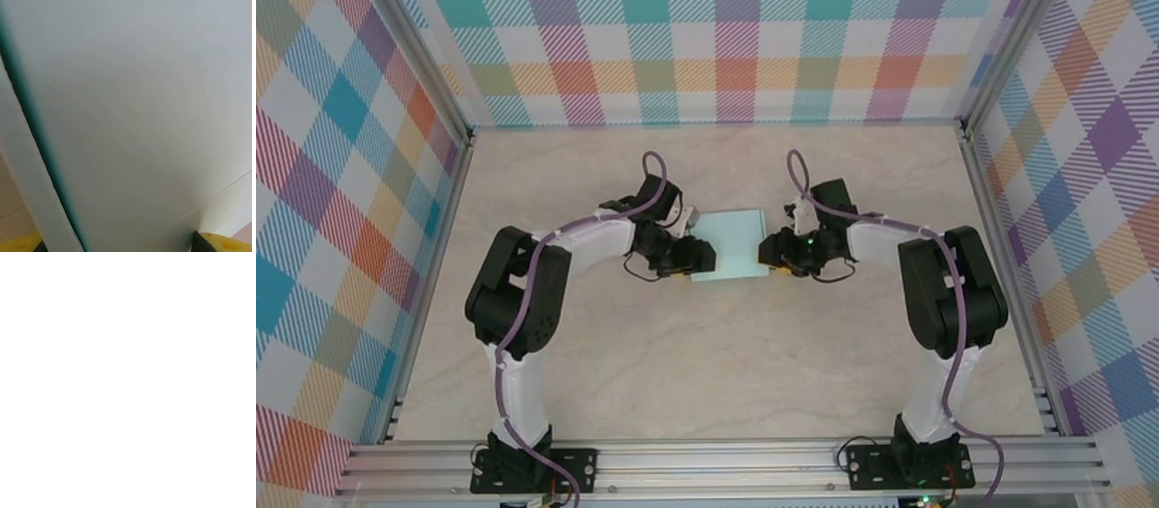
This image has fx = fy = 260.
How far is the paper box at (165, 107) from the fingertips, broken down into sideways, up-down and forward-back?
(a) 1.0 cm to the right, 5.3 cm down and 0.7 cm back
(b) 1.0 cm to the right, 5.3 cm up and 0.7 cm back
b
